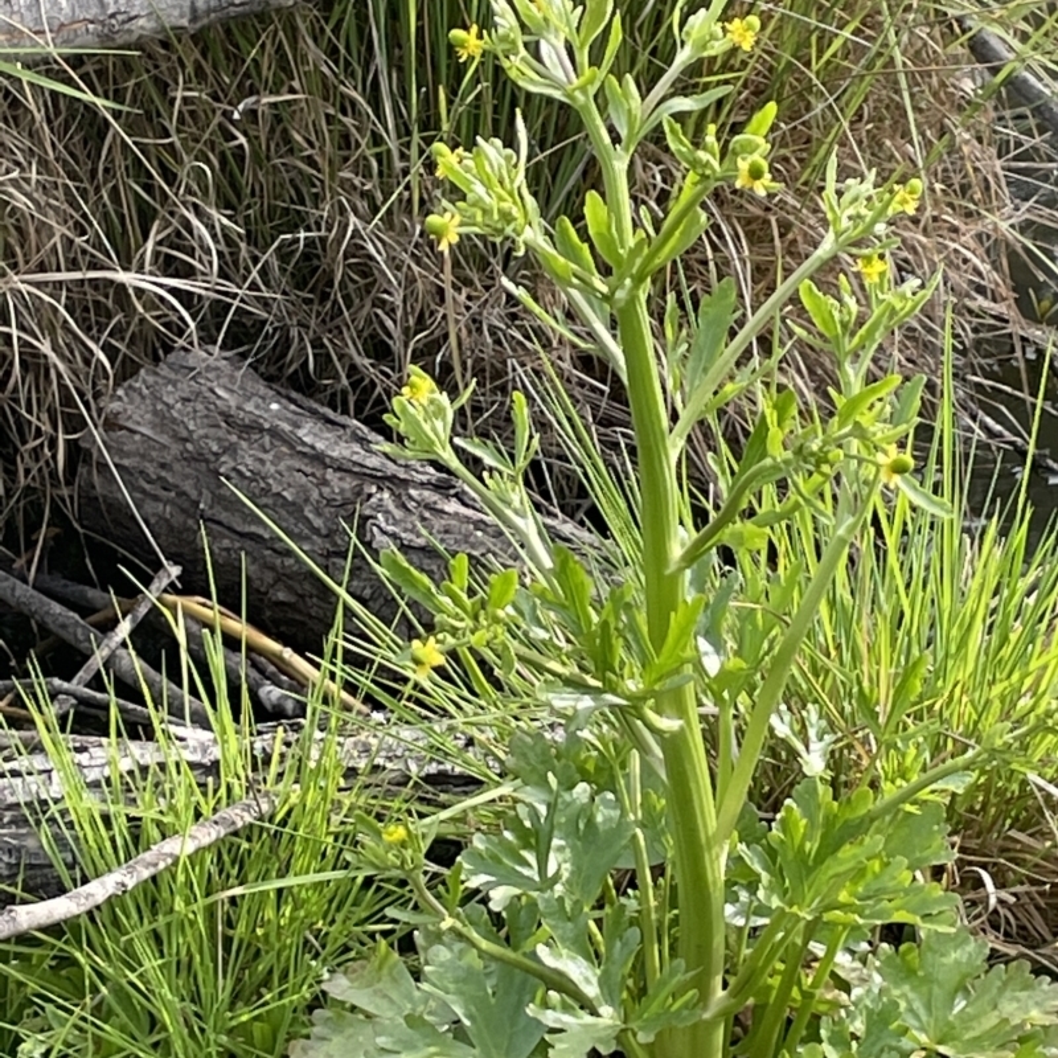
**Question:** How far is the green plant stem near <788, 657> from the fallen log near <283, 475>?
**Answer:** 0.62 metres

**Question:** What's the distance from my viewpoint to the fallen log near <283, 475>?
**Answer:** 1.45 metres

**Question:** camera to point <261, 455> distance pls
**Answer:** 1.46 metres

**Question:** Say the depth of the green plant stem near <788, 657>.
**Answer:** 0.92 metres

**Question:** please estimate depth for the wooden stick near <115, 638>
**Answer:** 1.31 metres

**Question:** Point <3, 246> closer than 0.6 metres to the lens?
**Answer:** no

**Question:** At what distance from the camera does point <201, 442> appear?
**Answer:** 1.48 metres

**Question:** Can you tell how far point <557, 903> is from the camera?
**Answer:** 0.91 metres

